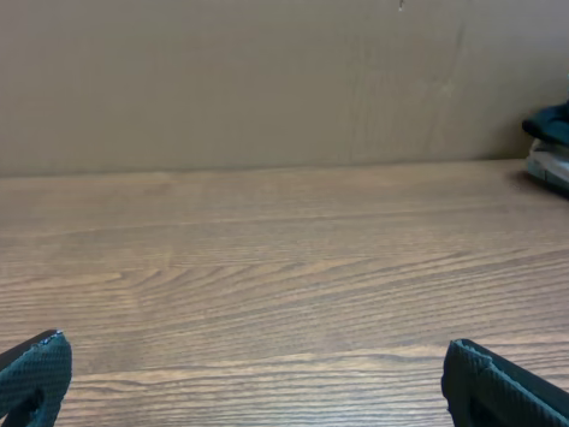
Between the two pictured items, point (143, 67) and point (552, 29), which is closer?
point (143, 67)

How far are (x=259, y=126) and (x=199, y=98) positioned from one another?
98mm

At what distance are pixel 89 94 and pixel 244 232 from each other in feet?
0.984

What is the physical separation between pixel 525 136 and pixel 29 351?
77.5 centimetres

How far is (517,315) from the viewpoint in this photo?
35.3 centimetres

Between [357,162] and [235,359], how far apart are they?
0.431 m

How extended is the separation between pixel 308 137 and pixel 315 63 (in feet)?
0.367

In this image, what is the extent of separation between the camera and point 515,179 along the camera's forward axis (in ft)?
1.984

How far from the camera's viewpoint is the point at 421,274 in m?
0.399

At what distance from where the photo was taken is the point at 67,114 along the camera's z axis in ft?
1.751

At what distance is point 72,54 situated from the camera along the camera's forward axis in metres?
0.493

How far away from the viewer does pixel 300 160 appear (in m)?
0.633

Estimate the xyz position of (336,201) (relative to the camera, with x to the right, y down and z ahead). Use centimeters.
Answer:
(6.8, -1.6, 52.7)

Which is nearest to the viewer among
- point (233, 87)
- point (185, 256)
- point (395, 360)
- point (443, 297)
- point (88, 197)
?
point (395, 360)

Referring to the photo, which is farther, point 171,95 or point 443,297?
point 171,95

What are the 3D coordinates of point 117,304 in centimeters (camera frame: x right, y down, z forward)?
(-15.0, 8.2, 34.1)

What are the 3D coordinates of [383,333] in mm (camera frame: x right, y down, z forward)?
(81, 99, 327)

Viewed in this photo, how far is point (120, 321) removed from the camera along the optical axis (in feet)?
1.063

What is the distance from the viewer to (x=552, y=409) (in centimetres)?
6.5

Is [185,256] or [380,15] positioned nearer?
[185,256]

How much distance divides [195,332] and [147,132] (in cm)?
35.5

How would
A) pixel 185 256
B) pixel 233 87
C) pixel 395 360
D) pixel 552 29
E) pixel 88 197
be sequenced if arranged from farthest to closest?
pixel 552 29, pixel 233 87, pixel 88 197, pixel 185 256, pixel 395 360

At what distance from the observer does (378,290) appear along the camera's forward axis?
375 mm
